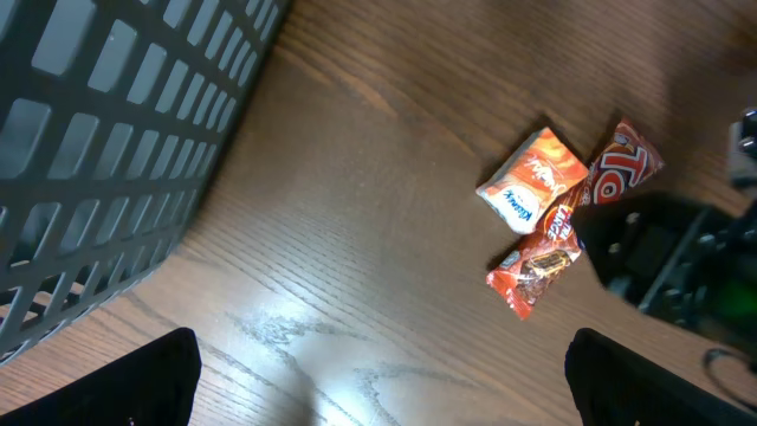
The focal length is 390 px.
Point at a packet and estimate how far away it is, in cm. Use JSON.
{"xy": [629, 160], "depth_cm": 30.1}
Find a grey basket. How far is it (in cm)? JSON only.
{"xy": [130, 71], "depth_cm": 15.1}
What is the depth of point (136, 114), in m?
0.167
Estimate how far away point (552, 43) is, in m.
0.327
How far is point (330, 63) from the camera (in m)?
0.327
